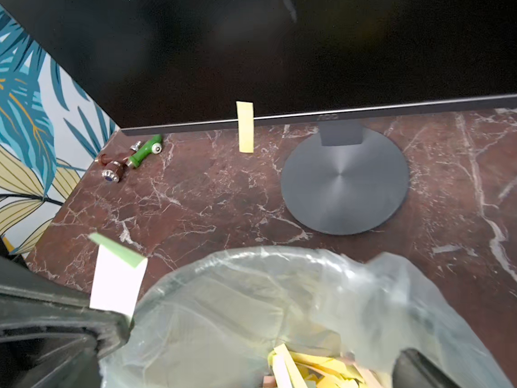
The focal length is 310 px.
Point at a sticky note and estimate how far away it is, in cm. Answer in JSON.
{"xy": [121, 267], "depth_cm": 12.8}
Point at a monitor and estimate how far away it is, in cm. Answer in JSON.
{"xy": [324, 21], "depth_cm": 26.0}
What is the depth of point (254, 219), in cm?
52.3
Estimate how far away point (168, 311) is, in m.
0.20
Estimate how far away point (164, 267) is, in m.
0.53
